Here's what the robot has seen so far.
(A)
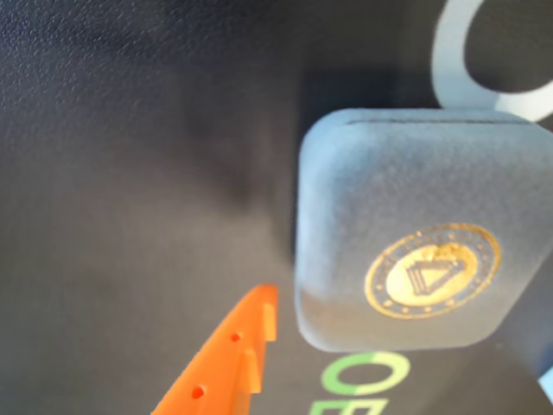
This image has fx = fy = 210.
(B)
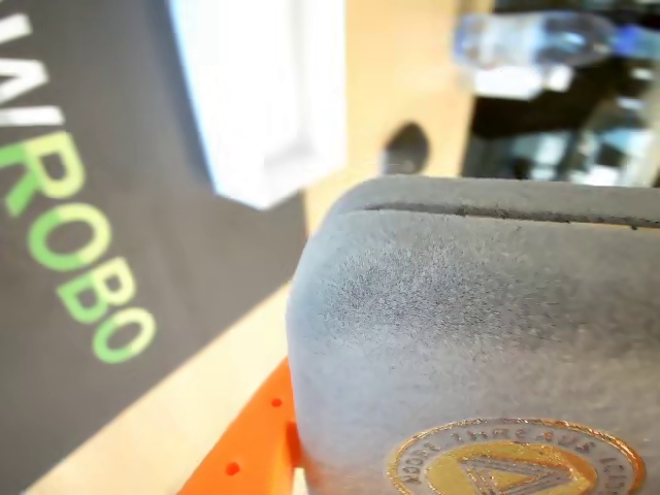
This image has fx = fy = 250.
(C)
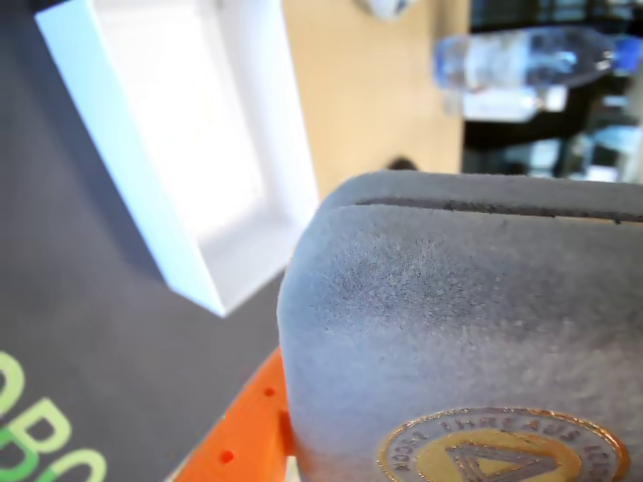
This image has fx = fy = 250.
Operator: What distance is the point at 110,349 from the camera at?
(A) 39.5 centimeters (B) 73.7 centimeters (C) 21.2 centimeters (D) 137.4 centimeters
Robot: C
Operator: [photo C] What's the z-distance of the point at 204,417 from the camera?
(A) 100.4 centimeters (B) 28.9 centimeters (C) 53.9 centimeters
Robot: B
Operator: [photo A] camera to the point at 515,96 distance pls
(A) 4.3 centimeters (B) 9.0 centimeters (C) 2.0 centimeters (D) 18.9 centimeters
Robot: B
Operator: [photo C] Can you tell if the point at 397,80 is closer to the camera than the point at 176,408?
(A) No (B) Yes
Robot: A
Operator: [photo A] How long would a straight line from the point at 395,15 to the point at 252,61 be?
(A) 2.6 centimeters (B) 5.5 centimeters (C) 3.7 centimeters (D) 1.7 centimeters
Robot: B
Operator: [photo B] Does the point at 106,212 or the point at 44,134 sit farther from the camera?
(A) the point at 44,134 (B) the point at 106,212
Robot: B
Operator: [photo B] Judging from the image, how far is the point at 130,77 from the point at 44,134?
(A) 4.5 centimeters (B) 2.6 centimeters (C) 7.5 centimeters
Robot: A
